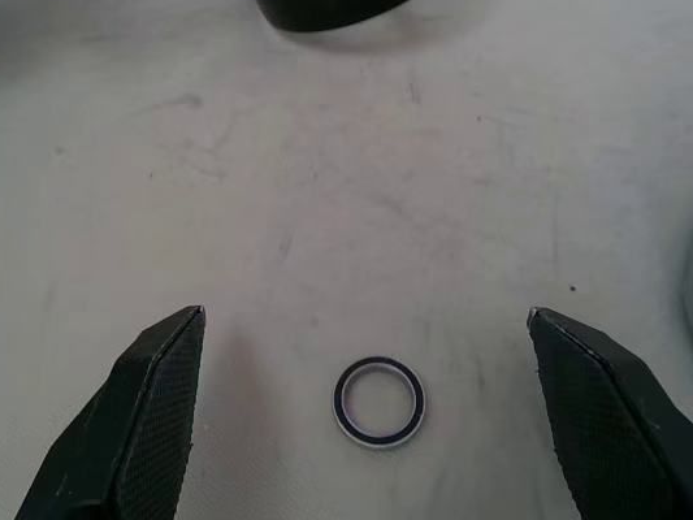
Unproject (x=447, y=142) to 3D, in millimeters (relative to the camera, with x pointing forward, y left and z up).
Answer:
(147, -29, 34)

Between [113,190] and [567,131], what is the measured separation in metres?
0.133

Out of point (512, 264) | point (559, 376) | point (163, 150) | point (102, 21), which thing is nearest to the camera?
point (559, 376)

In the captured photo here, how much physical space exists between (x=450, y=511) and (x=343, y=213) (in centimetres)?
7.5

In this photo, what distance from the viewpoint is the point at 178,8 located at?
20.0 centimetres

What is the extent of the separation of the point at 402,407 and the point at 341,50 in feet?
0.406

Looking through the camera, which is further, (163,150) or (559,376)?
(163,150)

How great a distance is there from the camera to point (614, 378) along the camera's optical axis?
0.254 ft

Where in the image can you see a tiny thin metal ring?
[381,401]

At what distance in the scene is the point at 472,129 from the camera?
149 mm

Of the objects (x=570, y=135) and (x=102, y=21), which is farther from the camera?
(x=102, y=21)

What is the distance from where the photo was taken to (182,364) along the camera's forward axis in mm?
86

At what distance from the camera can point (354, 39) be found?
177 mm

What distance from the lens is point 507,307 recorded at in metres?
0.119

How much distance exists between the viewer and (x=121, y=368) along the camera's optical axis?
75 millimetres

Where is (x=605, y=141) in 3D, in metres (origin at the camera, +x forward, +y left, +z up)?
(0.142, -0.070, 0.033)

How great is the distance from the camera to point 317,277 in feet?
0.419
